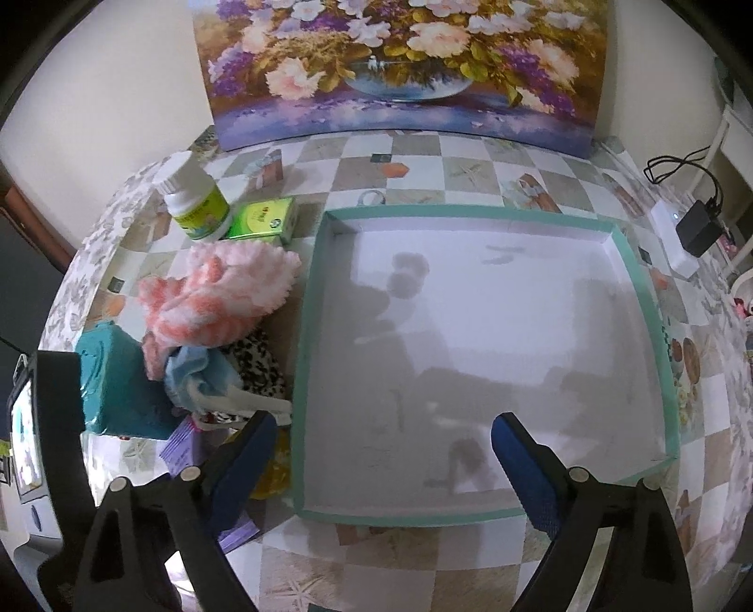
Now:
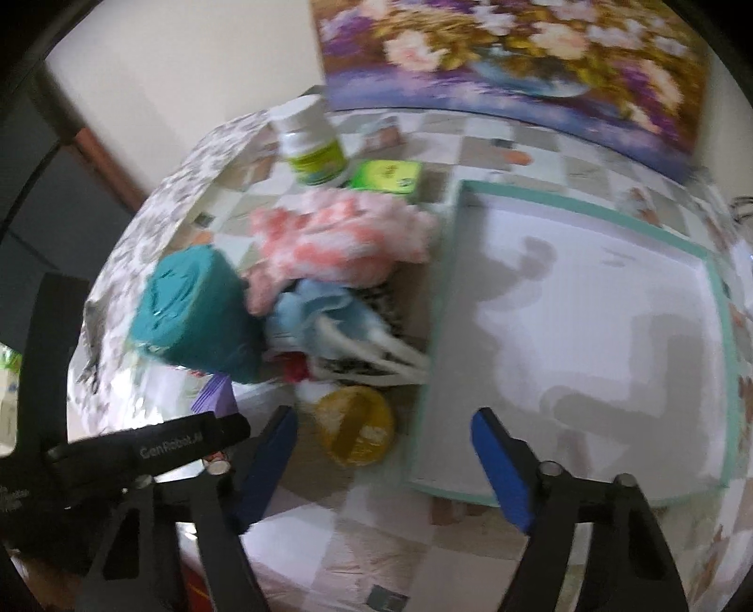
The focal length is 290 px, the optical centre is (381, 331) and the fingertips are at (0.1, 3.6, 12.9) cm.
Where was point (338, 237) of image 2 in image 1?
[183, 312]
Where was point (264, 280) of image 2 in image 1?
[152, 348]
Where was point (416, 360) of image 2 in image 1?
[269, 406]
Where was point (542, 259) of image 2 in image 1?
[415, 274]
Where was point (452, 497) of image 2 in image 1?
[348, 521]
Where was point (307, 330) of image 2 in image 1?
[182, 392]
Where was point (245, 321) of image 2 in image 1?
[152, 383]
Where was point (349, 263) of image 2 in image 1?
[195, 333]
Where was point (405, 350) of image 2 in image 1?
[258, 399]
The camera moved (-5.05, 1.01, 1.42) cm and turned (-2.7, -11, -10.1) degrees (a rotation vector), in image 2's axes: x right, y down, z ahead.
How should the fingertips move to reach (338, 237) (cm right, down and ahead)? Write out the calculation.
Match in image 1: (183, 312)
Lens distortion: too large to triangulate
Depth by eye ≈ 11.6 cm
Right of the camera ≈ -1.8 cm
Down from the camera ≈ -3.9 cm
From the fingertips = (right, down, depth) - fingertips = (-1.8, -3.9, 11.6) - (0.1, 3.6, 12.9) = (-1.9, -7.5, -1.3) cm
If I closed now, would that point be between the fingertips? no
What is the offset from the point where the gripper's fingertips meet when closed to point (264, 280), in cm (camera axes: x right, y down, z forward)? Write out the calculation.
Match in image 1: (152, 348)
Lens distortion: too large to triangulate
Depth by eye ≈ 16.5 cm
Right of the camera ≈ -7.2 cm
Down from the camera ≈ -3.1 cm
From the fingertips = (right, down, depth) - fingertips = (-7.2, -3.1, 16.5) - (0.1, 3.6, 12.9) = (-7.3, -6.7, 3.6) cm
If I closed now, would that point be between the fingertips? no
